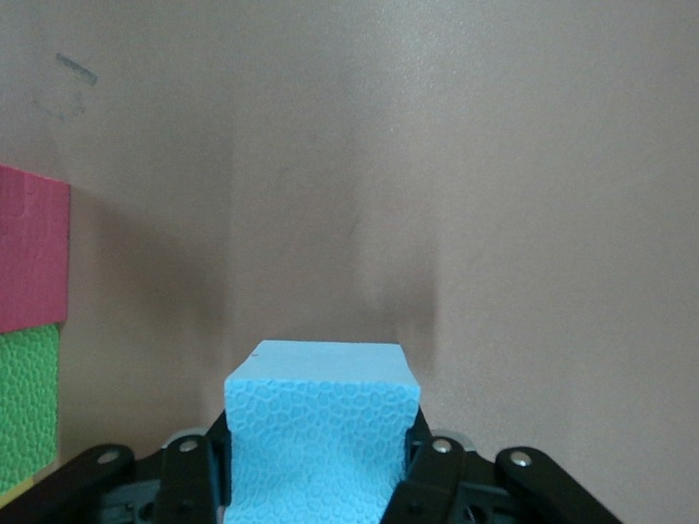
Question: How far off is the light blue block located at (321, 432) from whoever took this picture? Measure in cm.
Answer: I'd estimate 12 cm.

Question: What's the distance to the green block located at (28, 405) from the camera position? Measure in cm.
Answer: 17 cm from the camera.

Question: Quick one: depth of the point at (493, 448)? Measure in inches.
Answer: Around 7 in.

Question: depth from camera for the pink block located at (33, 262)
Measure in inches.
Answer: It's 6 in away.

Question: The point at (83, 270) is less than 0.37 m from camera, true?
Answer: yes

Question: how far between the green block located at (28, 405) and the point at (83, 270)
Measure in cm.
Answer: Straight line: 6 cm.

